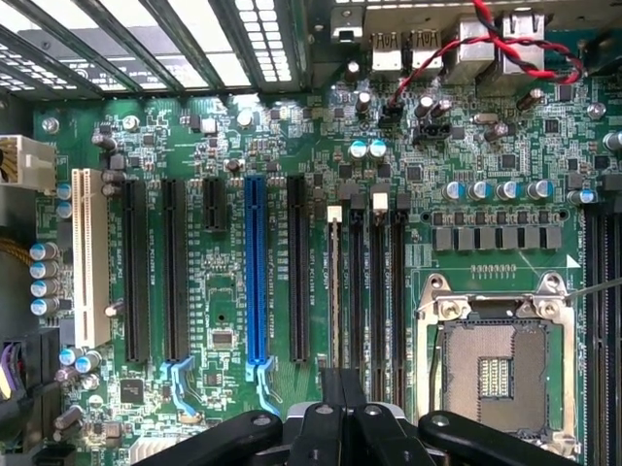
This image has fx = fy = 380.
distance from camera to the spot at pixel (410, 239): 18.8 centimetres
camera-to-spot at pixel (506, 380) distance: 18.7 centimetres
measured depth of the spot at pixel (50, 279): 19.3 centimetres
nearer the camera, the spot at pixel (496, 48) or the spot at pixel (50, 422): the spot at pixel (496, 48)
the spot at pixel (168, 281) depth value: 18.5 centimetres
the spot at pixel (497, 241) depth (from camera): 18.5 centimetres
